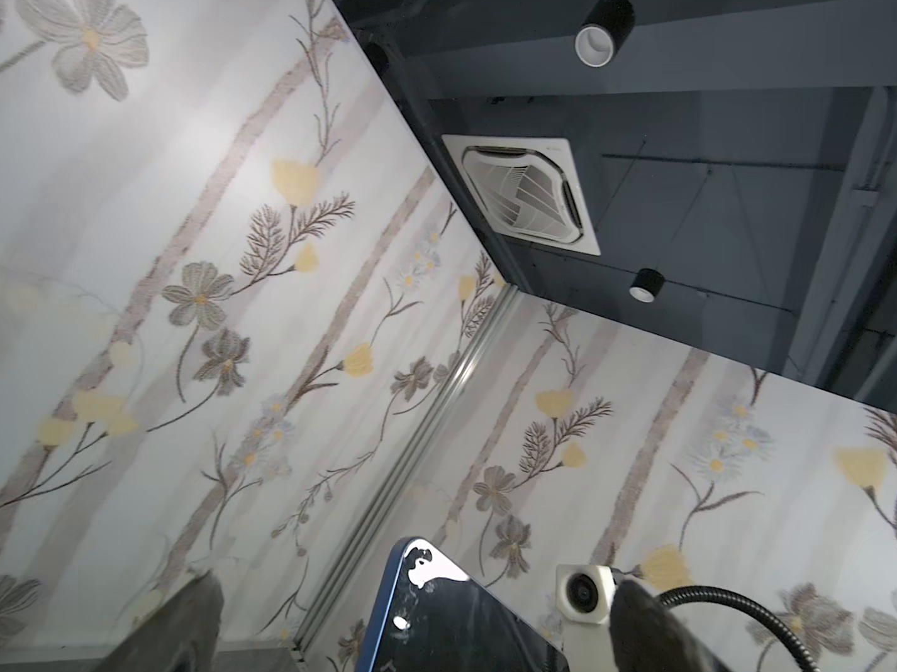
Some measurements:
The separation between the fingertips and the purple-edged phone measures 98 millimetres.
